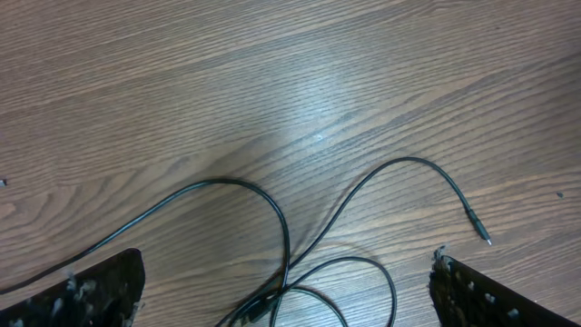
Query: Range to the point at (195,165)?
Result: 31 centimetres
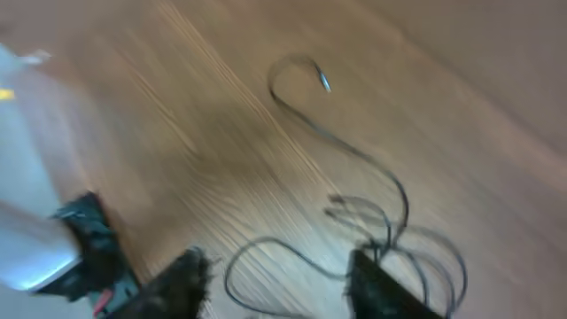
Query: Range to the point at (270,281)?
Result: 47 centimetres
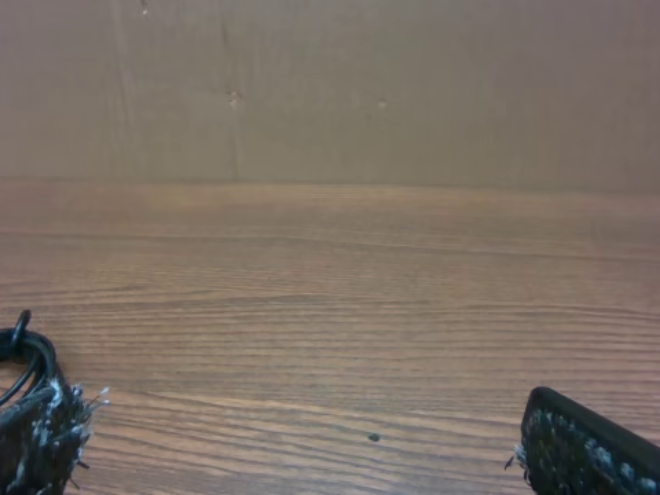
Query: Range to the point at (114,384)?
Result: 31 centimetres
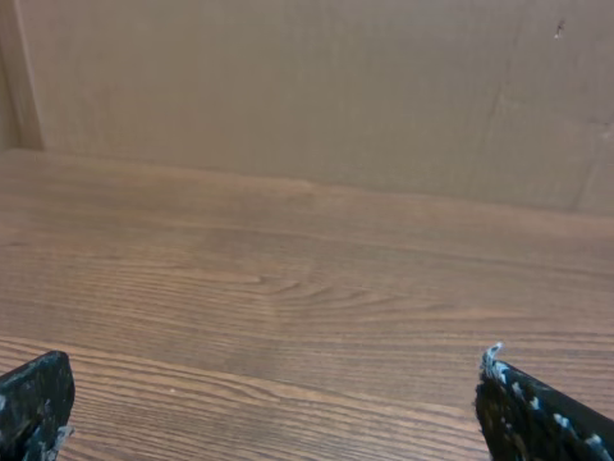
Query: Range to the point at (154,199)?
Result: 54 centimetres
